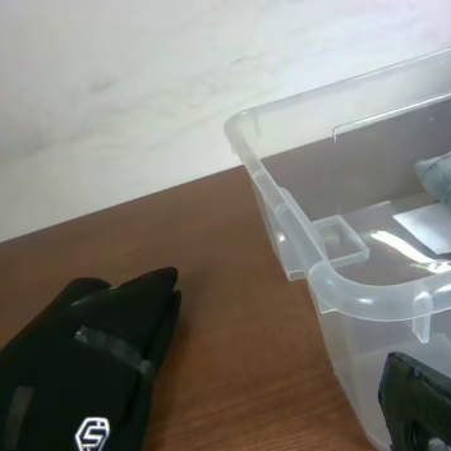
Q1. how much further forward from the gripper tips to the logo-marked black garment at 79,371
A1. Still 14 centimetres.

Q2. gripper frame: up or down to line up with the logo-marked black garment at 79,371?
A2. Shift down.

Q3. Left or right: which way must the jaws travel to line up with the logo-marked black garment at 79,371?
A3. Looks like left.

